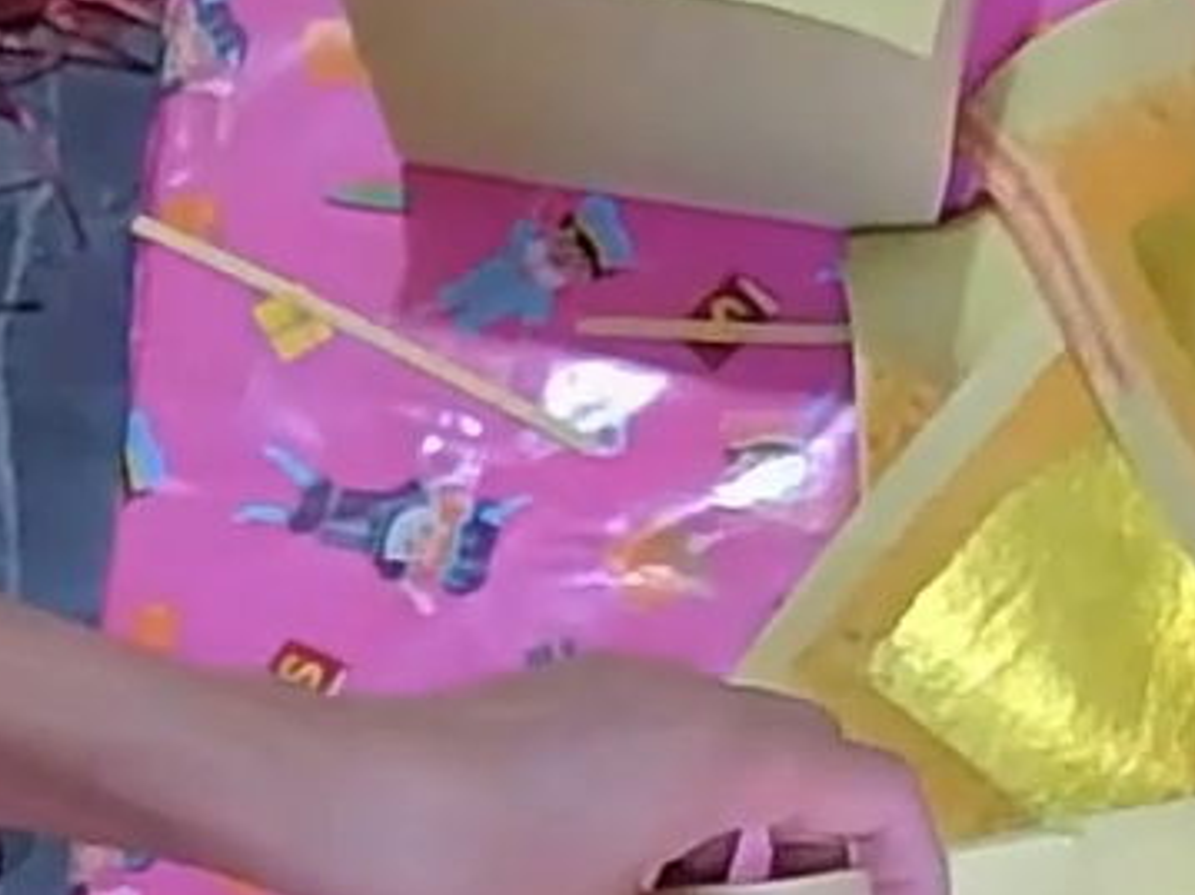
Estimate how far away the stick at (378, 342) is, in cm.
62.4
